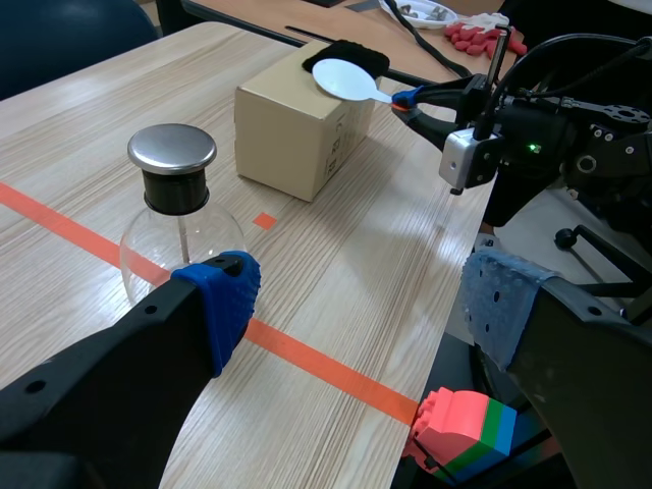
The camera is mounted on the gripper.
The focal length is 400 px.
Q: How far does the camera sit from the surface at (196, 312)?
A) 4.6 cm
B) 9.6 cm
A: B)
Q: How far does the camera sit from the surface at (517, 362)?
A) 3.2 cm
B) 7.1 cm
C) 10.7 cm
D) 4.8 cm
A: C)
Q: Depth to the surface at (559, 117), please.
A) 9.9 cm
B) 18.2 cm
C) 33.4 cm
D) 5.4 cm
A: C)
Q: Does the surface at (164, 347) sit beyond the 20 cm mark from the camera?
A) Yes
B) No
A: B)
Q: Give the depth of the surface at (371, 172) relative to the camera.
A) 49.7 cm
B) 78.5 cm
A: A)
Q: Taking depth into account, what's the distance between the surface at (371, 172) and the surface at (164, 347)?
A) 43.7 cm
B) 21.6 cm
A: A)
